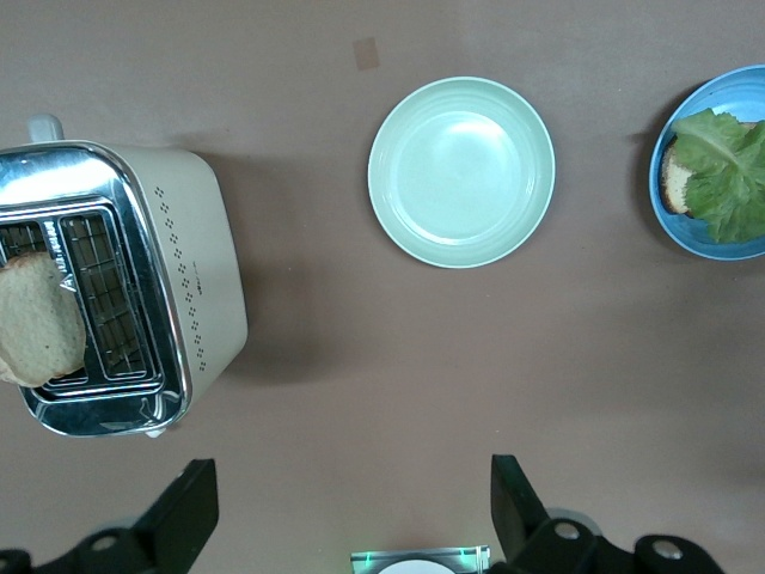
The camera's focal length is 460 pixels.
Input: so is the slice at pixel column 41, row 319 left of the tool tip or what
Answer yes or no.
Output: yes
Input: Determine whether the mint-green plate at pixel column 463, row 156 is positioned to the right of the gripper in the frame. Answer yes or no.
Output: yes
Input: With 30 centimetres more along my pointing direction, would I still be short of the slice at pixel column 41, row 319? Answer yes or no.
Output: no
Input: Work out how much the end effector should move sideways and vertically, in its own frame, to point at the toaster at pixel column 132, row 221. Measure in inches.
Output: left: 7.4 inches, then up: 3.9 inches
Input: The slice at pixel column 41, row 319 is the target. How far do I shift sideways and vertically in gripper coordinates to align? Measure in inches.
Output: left: 10.6 inches, then up: 0.8 inches
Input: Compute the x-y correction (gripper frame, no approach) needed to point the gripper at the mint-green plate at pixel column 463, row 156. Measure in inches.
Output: right: 3.7 inches, then up: 7.1 inches
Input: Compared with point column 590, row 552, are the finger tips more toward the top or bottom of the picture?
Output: top
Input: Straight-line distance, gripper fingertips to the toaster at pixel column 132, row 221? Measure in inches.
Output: approx. 11.5 inches
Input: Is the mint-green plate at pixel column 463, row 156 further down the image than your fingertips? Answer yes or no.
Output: no
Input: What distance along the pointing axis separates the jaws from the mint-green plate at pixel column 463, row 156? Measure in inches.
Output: approx. 14.0 inches
